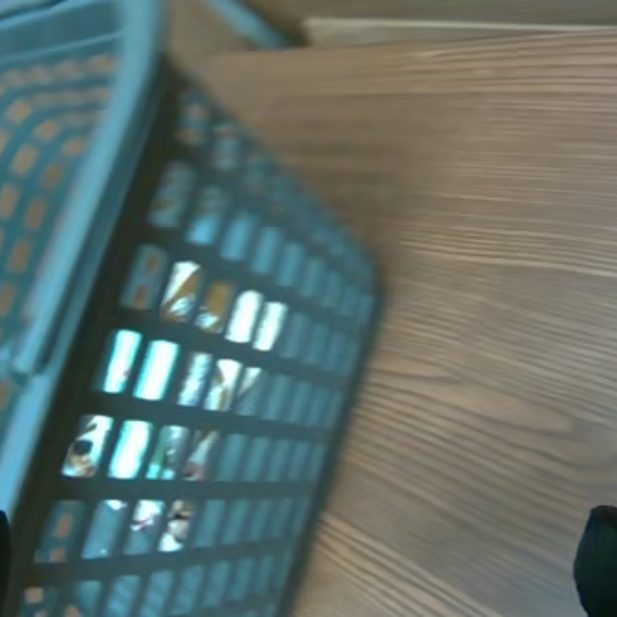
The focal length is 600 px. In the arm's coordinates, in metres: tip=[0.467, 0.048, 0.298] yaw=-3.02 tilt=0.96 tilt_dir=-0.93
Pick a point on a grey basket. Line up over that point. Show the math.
Grey basket: at (83, 361)
Spot straight below the gripper: (596, 534)
Offset right in the image ≈ -0.123 m
Offset up in the image ≈ 0.059 m
Image right, in the arm's axes = (cos(yaw), sin(yaw)) = (cos(-3.02), sin(-3.02)) = (-0.993, -0.121)
Image up, in the arm's axes = (-sin(yaw), cos(yaw)) = (0.121, -0.993)
Move = offset right · image right + offset up · image up = -0.123 · (-0.993, -0.121) + 0.059 · (0.121, -0.993) = (0.129, -0.044) m
New position = tip + move = (0.467, 0.048) + (0.129, -0.044) = (0.596, 0.004) m
Distance to move = √(0.129² + (-0.044)²) = 0.136 m
Already lined up (within 0.02 m)? 0.136 ≥ 0.02, so no
